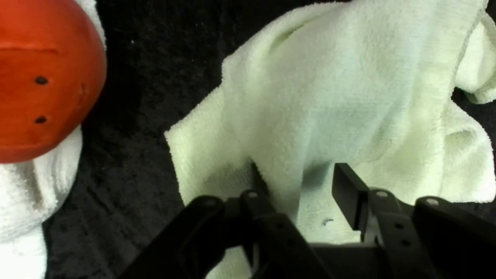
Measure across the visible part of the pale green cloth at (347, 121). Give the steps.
Real size ≈ 19.3 cm
Opposite edges: (178, 121), (477, 121)
Size in pixels = 477 − 178 = 299 px
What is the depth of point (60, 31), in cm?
11.3
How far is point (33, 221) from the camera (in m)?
0.171
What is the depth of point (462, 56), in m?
0.168
